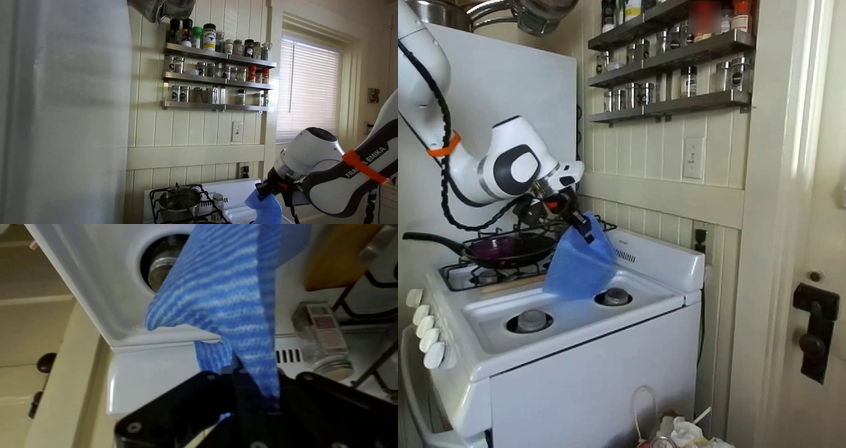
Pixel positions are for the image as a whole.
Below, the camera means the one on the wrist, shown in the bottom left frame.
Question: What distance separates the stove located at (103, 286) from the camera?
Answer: 29.6 cm

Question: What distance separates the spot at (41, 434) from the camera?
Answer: 39.8 cm

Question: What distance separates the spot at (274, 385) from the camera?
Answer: 10.6 cm

